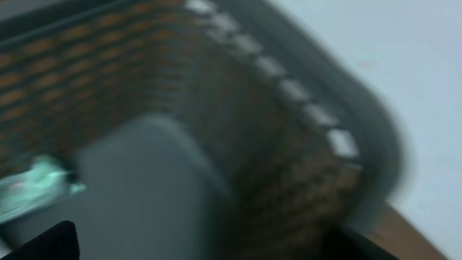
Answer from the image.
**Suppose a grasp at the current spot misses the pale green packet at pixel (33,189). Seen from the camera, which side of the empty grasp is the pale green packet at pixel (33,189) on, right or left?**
Left.

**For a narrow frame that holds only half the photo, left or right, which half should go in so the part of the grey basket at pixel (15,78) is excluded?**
Right.

